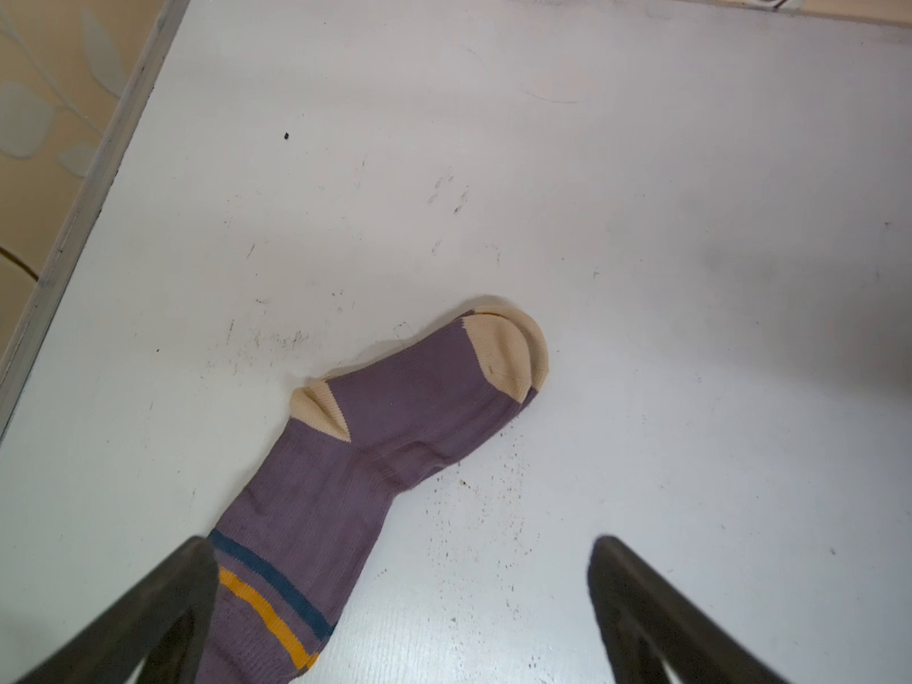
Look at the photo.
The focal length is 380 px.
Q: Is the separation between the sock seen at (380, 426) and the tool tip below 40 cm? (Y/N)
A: Y.
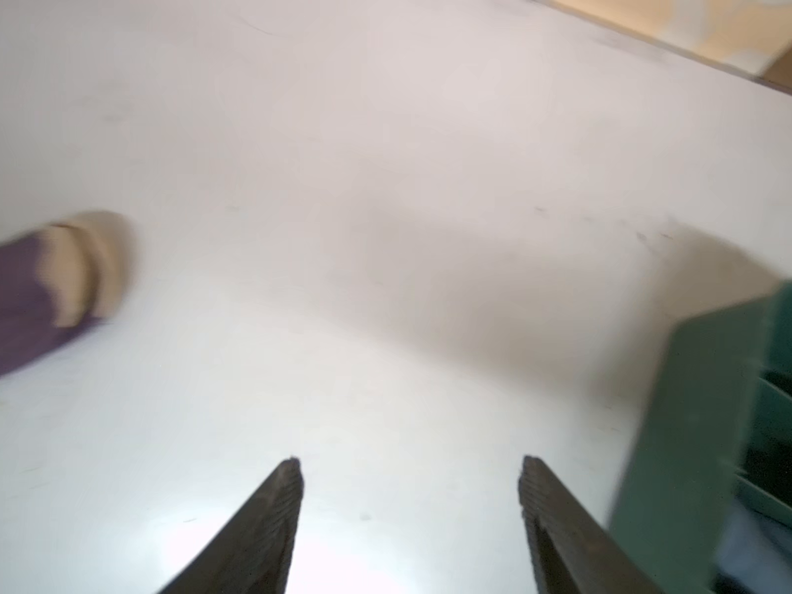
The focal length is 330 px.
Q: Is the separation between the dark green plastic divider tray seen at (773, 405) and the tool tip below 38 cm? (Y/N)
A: Y.
